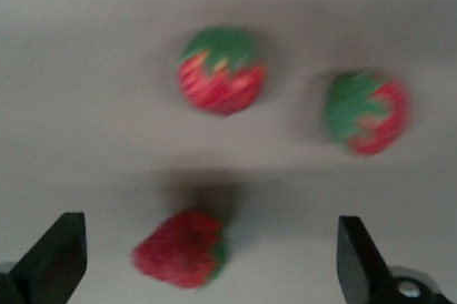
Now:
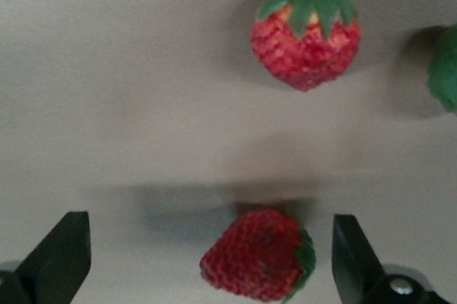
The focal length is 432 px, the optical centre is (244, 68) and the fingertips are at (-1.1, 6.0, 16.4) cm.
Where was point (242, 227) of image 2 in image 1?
[169, 226]
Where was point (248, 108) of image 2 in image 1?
[180, 125]
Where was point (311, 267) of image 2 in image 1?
[225, 261]
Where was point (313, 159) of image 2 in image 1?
[231, 170]
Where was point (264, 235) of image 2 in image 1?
[186, 234]
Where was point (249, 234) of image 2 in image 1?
[173, 232]
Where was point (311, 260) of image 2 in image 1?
[226, 255]
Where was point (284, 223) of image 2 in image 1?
[205, 223]
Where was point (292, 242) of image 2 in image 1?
[210, 239]
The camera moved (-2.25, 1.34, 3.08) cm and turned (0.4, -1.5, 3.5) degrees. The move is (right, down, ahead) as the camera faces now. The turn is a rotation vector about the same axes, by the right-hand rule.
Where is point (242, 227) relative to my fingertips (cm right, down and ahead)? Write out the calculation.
Match in image 1: (169, 226)
Lens distortion: small
With the camera's turn undone = (169, 226) rotated by (-0.4, 1.5, -3.5) degrees = (190, 233)
Shift in x = 190 − 242 = -52 px
Pixels from centre = 190 − 244 = -54 px
Depth = (focal length × move right − pixels from centre × move ahead) / shift = (432 × (-2.25) − (-54) × 3.08) / (-52) = (-972 − (-166.32)) / (-52) = -805.68 / (-52) = 15.5 cm
Right of the camera = (x − centre x) × depth / focal length = (242 − 244) × 15.5 / 432 = -0.1 cm
Down from the camera = (y − centre y) × depth / focal length = (227 − 68) × 15.5 / 432 = 5.7 cm
From the fingertips = (right, down, depth) − fingertips = (-0.1, 5.7, 15.5) − (-1.1, 6.0, 16.4) = (1.0, -0.3, -0.9) cm
Between the fingers? yes
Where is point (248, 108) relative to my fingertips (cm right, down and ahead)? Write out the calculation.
Match in image 1: (180, 125)
Lens distortion: small
With the camera's turn undone = (180, 125) rotated by (-0.4, 1.5, -3.5) degrees = (195, 131)
Shift in x = 195 − 248 = -53 px
Pixels from centre = 195 − 244 = -49 px
Depth = (focal length × move right − pixels from centre × move ahead) / shift = (432 × (-2.25) − (-49) × 3.08) / (-53) = (-972 − (-150.92)) / (-53) = -821.08 / (-53) = 15.5 cm
Right of the camera = (x − centre x) × depth / focal length = (248 − 244) × 15.5 / 432 = 0.1 cm
Down from the camera = (y − centre y) × depth / focal length = (108 − 68) × 15.5 / 432 = 1.4 cm
From the fingertips = (right, down, depth) − fingertips = (0.1, 1.4, 15.5) − (-1.1, 6.0, 16.4) = (1.2, -4.6, -0.9) cm
Between the fingers? no
